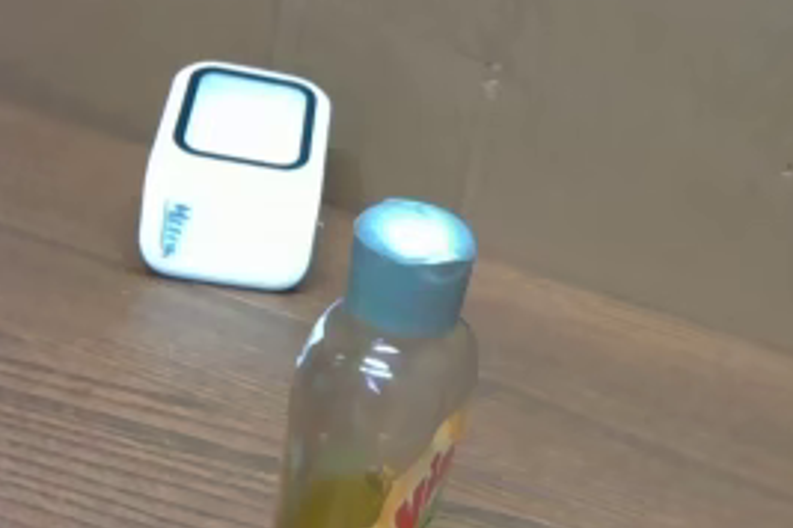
Question: If a lamp at the camera lit two equally pale objects, which would get less light, the bottle at (387, 360) or the white barcode scanner?
Answer: The white barcode scanner.

Question: From the camera's view, which side of the white barcode scanner faces away from the bottle at (387, 360), right or left, so a sideways reach there won't hit the bottle at (387, 360)?
Answer: Left.

Question: Suppose a coordinate system puts the white barcode scanner at a lower x than the silver cap at (414, 244). Toward which image side, right or left, does x increase?
Answer: Right.

Question: After mirroring the image left-to-right, which would appear higher, the white barcode scanner or the silver cap at (414, 244)?
Answer: The white barcode scanner.

Question: Suppose a person claims the white barcode scanner is closer to the lens than the silver cap at (414, 244). Is that person wrong or right?
Answer: Wrong.

Question: Is the statement that the white barcode scanner outsizes the silver cap at (414, 244) in real life untrue?
Answer: No.

